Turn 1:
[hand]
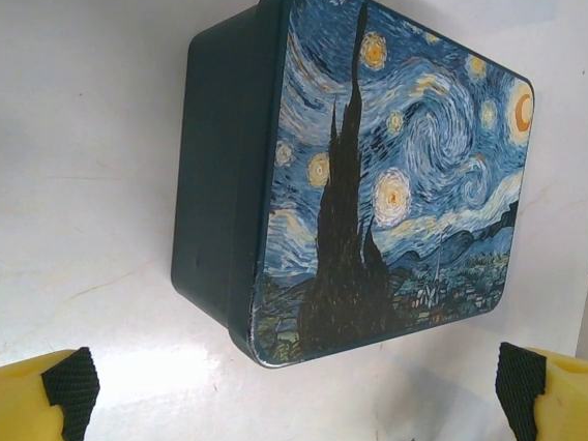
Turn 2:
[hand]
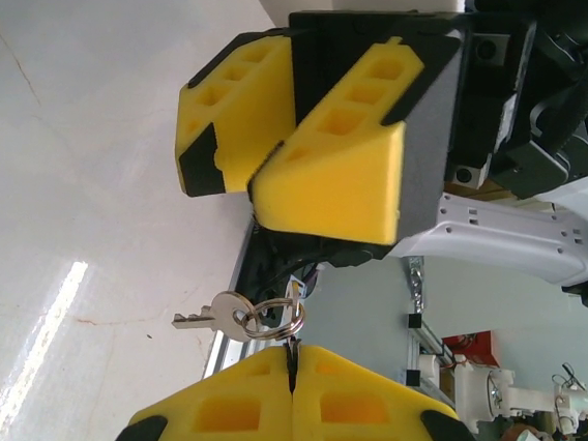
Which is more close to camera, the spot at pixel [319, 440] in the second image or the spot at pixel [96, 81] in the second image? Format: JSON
{"estimate": "spot at pixel [319, 440] in the second image"}
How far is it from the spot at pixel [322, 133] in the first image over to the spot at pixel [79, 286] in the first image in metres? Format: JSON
{"estimate_m": 0.117}
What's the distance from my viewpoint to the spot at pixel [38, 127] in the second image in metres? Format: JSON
{"estimate_m": 0.255}
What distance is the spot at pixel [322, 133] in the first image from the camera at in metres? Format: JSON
{"estimate_m": 0.134}
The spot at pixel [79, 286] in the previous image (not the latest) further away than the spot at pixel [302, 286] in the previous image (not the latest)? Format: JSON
{"estimate": true}
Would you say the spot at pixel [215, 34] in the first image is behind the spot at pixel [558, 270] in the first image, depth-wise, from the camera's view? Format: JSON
{"estimate": false}
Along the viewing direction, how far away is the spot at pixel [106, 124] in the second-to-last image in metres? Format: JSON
{"estimate_m": 0.162}
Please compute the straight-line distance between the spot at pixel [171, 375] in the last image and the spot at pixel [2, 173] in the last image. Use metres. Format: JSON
{"estimate_m": 0.187}
